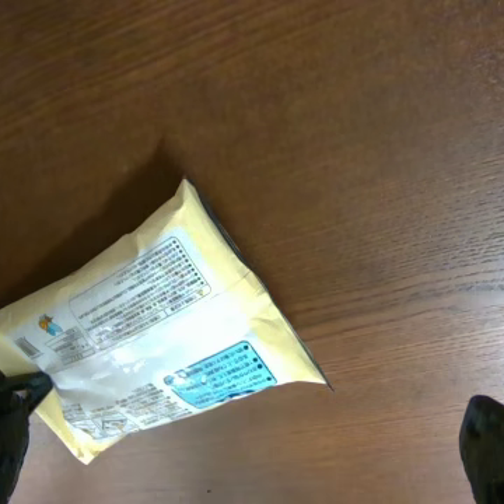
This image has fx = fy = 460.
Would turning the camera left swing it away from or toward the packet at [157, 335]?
toward

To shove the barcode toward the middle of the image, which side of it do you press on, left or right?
left

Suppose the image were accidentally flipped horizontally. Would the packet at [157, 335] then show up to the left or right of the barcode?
left

